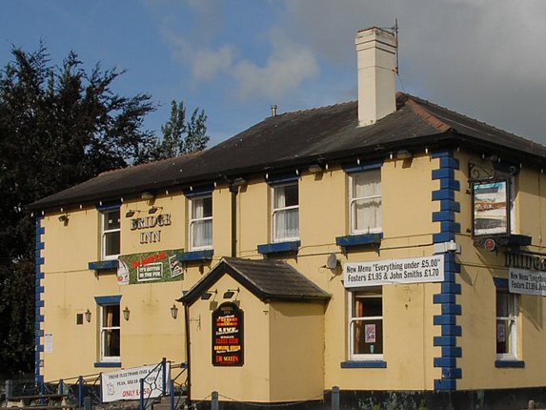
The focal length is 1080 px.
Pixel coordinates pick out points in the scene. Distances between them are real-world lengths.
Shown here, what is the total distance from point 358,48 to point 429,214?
574 cm

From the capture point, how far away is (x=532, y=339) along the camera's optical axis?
26.1 m

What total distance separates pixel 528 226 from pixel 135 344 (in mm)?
11648

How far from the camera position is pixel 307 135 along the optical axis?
29.3 meters

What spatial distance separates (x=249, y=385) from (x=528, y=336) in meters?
6.96

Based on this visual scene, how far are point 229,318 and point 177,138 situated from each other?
43.0 meters

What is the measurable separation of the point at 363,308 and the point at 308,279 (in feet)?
5.62

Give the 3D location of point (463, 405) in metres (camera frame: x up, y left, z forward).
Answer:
(-4.50, -4.27, 23.97)

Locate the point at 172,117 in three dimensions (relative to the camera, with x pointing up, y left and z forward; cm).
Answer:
(544, 622, 6772)

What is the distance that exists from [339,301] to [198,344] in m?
3.53

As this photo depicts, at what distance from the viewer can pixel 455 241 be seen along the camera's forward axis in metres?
23.8

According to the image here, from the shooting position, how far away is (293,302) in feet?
83.0

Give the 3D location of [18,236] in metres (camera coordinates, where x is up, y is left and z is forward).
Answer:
(-1.24, 9.92, 43.07)

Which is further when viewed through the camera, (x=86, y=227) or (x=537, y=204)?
(x=86, y=227)

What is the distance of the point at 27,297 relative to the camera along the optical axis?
135 ft

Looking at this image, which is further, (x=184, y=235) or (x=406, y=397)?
(x=184, y=235)

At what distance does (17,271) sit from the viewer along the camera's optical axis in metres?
41.4

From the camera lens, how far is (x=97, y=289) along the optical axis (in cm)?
3282

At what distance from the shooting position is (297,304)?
25448 mm

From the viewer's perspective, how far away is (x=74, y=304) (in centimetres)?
3355

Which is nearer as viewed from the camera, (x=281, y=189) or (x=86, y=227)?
(x=281, y=189)
